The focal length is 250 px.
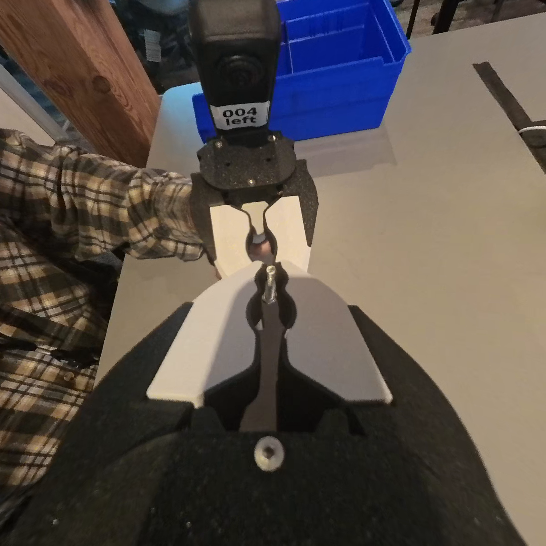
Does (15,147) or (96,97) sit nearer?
(15,147)

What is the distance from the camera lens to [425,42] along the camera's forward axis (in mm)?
487

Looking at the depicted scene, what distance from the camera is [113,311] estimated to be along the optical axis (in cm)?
33.1

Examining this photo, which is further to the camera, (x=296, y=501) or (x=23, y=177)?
(x=23, y=177)

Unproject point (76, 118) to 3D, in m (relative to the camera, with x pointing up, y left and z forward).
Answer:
(0.374, 0.481, 0.618)

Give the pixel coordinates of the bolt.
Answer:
(268, 287)

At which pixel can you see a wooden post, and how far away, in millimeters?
(71, 50), 504 millimeters

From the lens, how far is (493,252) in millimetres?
292

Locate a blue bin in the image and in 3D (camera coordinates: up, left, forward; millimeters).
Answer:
[337, 82], at (247, -84, 336)

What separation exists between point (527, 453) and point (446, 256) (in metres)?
0.20

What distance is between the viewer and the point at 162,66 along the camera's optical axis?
207.4cm

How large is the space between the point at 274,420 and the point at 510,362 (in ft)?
0.79

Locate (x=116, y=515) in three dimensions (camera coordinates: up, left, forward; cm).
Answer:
(-4.0, 2.6, 3.9)

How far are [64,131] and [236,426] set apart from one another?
2.52m

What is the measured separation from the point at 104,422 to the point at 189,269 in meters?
0.30

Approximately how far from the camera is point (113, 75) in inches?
22.28

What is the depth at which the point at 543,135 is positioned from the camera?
1.160 feet

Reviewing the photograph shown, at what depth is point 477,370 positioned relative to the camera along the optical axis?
0.24m

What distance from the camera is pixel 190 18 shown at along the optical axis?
0.12 m

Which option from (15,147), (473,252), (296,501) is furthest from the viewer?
(15,147)
